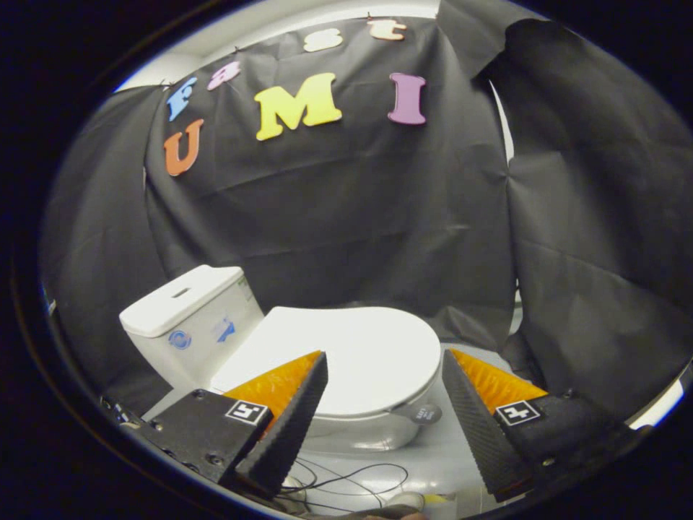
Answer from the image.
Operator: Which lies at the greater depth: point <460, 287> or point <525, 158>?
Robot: Probably point <460, 287>.
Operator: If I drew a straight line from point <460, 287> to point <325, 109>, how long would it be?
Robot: 105.7 cm
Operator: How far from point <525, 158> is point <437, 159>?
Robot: Just about 35.8 cm.
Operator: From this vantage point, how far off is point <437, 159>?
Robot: Somewhere near 78.7 cm.
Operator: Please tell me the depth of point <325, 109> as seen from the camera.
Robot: Depth: 77.9 cm.
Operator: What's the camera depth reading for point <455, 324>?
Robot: Approximately 91.2 cm.
